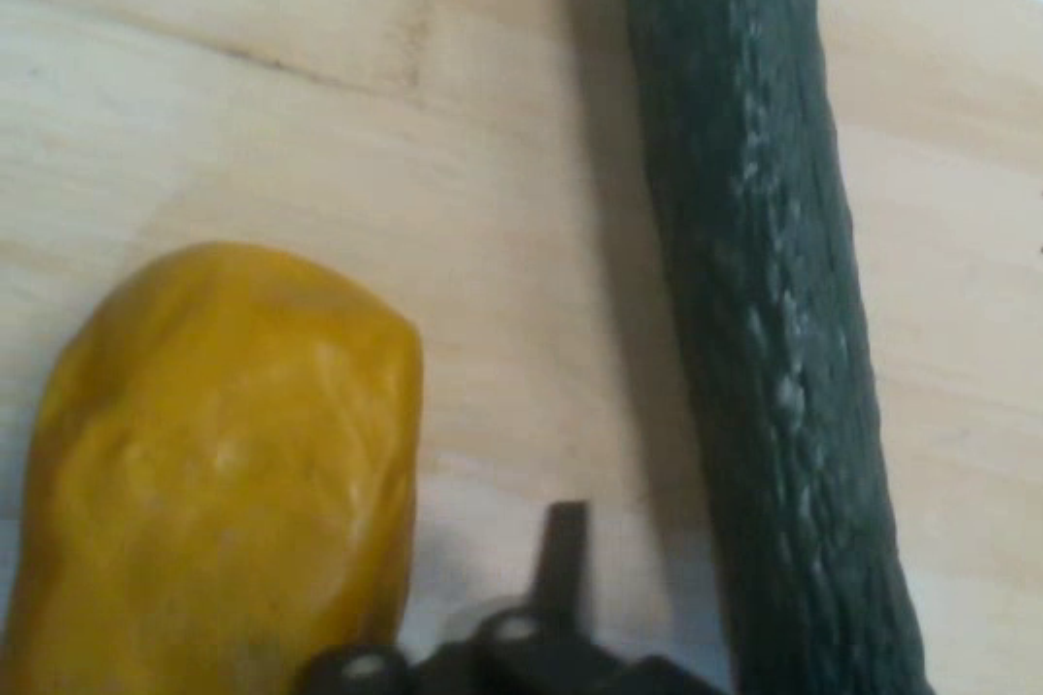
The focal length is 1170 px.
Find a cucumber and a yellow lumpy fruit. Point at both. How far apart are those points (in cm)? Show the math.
Cucumber: at (740, 144), depth ≈ 20.9 cm
Yellow lumpy fruit: at (218, 517), depth ≈ 17.4 cm
Offset across the image ≈ 10.1 cm
Depth offset = 20.9 - 17.4 = 3.5 cm
Distance = √(offset across the image² + depth offset²) = √(10.1² + 3.5²) = 10.7 cm
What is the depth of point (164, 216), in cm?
22.2
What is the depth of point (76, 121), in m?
0.221
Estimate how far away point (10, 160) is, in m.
0.217
